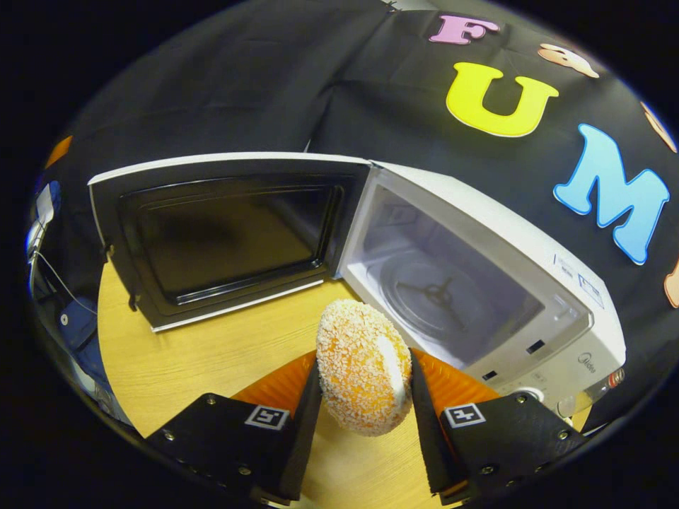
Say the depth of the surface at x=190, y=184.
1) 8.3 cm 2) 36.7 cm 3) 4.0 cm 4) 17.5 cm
4) 17.5 cm

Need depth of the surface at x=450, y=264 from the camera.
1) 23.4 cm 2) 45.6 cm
2) 45.6 cm

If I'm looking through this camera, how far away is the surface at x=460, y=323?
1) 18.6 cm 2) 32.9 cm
2) 32.9 cm

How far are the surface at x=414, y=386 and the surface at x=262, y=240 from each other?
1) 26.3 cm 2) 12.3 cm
1) 26.3 cm

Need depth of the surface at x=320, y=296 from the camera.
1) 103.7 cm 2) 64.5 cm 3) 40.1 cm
3) 40.1 cm

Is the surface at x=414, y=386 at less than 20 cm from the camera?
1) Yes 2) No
1) Yes

